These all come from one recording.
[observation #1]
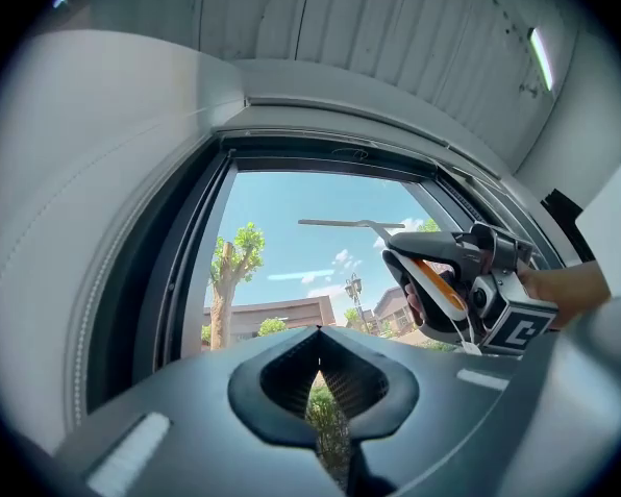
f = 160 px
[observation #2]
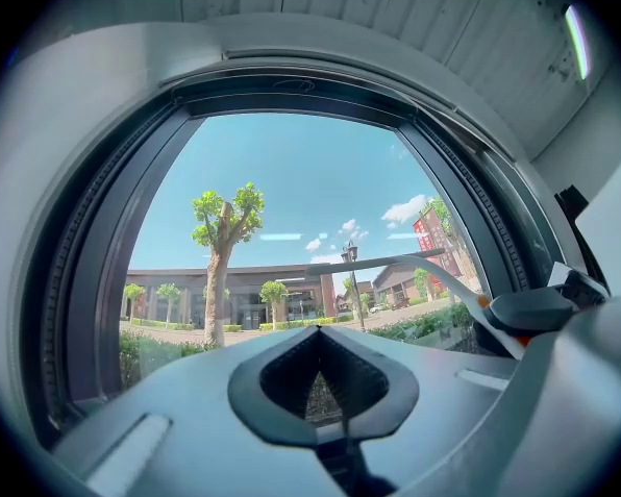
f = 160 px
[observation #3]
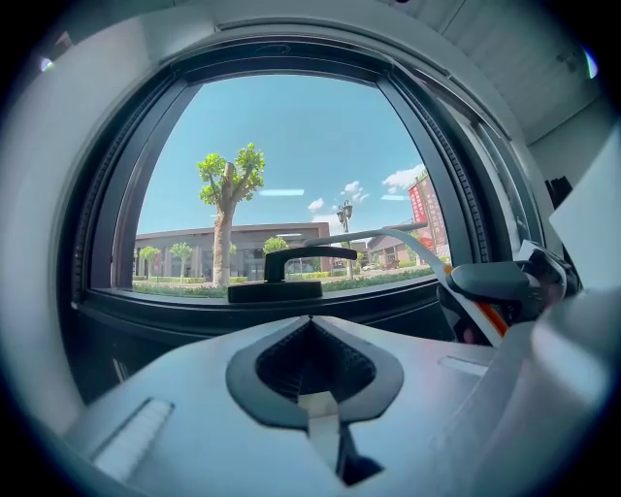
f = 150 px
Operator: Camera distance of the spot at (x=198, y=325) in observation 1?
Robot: 16.4 cm
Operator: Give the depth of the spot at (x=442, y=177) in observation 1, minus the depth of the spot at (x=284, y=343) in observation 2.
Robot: 41.0 cm
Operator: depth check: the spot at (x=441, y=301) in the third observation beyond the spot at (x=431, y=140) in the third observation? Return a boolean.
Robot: false
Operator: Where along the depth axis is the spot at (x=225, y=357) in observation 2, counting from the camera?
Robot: 6.1 cm
